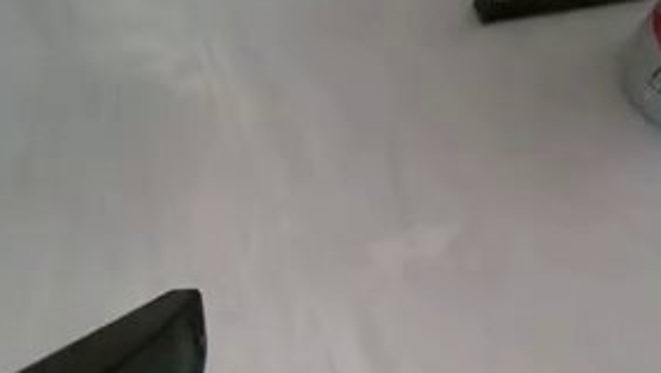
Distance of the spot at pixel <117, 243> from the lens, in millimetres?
about 254 millimetres
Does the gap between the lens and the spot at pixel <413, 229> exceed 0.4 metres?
no
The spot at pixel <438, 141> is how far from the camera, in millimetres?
about 295 millimetres
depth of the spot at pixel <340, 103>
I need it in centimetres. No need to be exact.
about 30 centimetres
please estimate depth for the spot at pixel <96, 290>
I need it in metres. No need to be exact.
about 0.25 metres
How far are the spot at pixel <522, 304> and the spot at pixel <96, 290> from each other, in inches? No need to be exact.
about 6 inches
